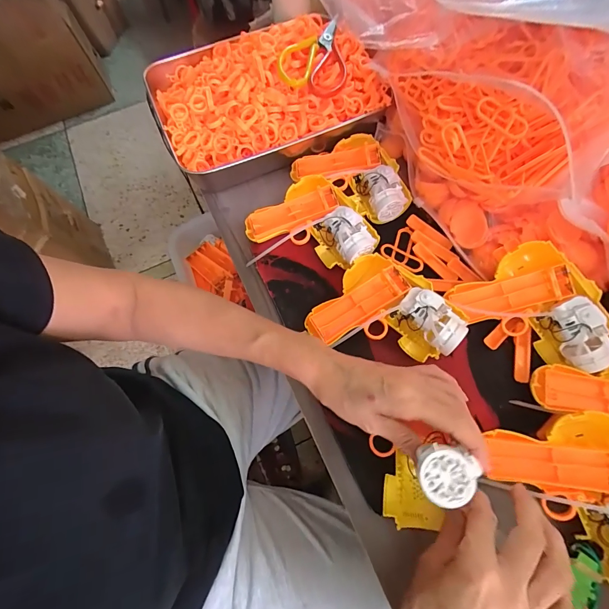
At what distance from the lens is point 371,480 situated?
309mm

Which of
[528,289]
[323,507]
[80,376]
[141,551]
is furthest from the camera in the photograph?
[323,507]

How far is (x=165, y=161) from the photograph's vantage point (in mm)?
1434

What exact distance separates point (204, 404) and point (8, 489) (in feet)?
0.92

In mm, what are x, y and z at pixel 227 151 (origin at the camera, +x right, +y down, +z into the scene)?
(-97, -192, 422)

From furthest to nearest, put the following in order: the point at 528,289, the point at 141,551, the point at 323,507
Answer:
the point at 323,507
the point at 528,289
the point at 141,551

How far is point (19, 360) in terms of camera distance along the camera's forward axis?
0.21 meters

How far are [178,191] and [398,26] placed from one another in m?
1.19

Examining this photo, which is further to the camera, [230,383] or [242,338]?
[230,383]

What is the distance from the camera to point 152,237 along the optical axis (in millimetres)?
1293

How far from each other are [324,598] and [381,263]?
405 millimetres

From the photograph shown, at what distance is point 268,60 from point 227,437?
0.49m

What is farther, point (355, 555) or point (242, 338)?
point (355, 555)

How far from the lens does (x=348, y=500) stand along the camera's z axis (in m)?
0.32

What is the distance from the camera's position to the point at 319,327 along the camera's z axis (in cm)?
36.3

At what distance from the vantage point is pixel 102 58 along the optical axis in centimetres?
168.8

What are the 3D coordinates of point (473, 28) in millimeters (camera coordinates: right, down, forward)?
(174, -285, 342)

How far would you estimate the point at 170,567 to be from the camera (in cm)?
25.3

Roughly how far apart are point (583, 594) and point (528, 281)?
0.26 metres

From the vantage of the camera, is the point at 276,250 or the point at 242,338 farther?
the point at 276,250

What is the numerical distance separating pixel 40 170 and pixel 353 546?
1818mm

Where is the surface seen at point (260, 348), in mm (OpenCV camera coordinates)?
(-40, 40, 305)

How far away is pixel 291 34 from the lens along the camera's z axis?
1.458 feet
